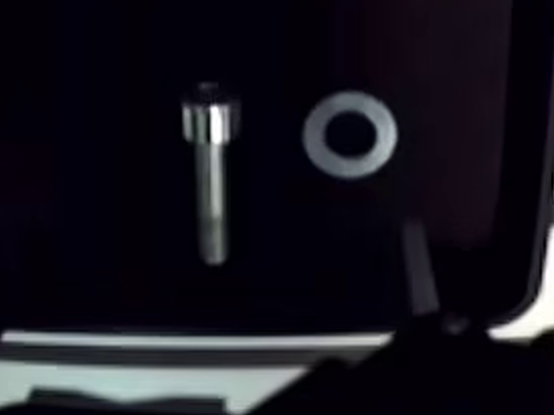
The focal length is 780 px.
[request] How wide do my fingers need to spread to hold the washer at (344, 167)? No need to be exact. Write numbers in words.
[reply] two centimetres
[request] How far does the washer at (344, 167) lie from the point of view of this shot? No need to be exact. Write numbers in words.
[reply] twenty centimetres
